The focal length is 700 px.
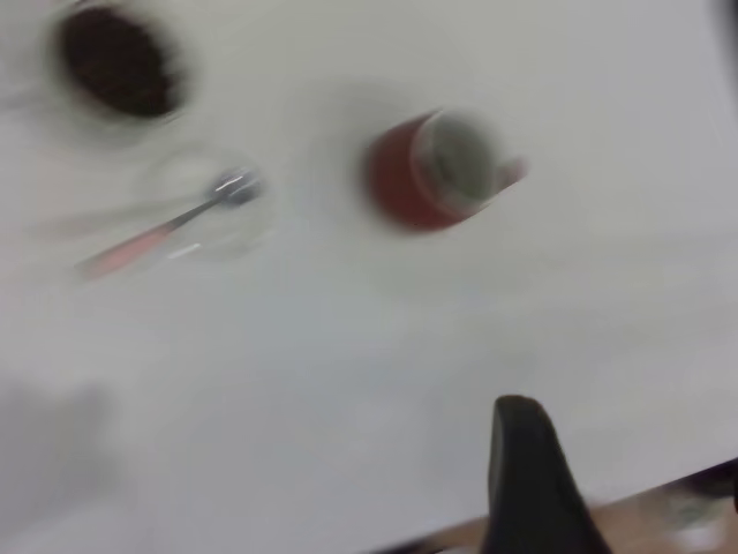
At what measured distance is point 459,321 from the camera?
60.7 centimetres

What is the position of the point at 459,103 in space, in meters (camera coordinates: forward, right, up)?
(0.638, 0.074, 0.164)

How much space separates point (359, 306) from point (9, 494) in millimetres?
269

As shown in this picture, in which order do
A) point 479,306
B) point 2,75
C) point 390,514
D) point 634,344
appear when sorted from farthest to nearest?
point 634,344, point 479,306, point 390,514, point 2,75

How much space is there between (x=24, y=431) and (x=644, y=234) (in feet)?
1.93

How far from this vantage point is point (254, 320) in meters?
0.52

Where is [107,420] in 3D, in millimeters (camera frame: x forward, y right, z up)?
(466, -176, -89)

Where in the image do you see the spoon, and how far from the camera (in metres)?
(162, 238), 0.495 metres

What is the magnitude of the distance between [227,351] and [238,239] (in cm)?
8.2

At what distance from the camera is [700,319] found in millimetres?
755

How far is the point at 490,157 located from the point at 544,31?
24.8 centimetres

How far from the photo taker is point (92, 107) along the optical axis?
17.67 inches

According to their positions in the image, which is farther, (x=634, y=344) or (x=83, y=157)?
(x=634, y=344)

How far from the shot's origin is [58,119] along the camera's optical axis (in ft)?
1.54

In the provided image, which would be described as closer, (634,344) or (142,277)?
(142,277)

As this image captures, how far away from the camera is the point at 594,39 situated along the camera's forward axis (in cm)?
74.1

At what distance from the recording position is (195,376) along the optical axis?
0.49 metres

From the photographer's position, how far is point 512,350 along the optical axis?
2.067 ft
